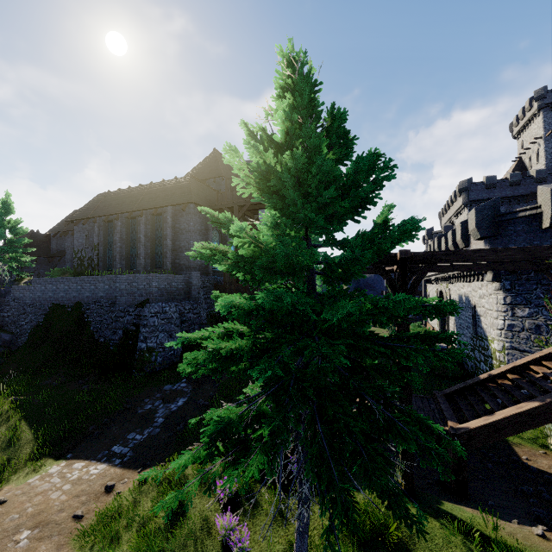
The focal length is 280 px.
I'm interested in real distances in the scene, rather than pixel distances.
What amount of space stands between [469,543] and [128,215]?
27923 mm

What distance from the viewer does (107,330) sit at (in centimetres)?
1902

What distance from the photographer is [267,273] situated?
14.6 feet

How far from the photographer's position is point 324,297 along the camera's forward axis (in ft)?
16.7

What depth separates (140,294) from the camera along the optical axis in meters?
18.4

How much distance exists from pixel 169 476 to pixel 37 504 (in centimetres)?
410

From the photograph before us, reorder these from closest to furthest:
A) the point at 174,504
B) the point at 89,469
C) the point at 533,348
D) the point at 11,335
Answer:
1. the point at 174,504
2. the point at 89,469
3. the point at 533,348
4. the point at 11,335

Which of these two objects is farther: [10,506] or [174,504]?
[10,506]

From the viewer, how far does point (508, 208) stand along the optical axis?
138ft

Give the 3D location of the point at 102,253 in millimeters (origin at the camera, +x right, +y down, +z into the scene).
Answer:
(-16647, -2189, 26438)

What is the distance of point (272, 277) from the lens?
5.51 metres

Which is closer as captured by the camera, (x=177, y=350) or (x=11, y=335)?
(x=177, y=350)

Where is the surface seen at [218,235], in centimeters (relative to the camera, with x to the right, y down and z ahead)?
(-552, -386, 2655)

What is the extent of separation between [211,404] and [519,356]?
54.1 ft

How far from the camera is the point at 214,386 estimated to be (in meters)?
13.2

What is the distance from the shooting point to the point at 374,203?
4895mm

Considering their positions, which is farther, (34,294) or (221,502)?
(34,294)

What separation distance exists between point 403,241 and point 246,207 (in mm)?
19765

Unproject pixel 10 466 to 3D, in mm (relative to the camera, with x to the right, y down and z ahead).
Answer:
(-10187, 7305, 10602)

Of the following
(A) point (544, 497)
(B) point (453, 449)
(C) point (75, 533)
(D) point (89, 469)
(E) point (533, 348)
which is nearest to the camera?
(B) point (453, 449)

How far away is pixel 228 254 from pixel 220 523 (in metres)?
6.72

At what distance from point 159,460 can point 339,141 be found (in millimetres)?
11415

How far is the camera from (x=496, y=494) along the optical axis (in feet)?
27.9
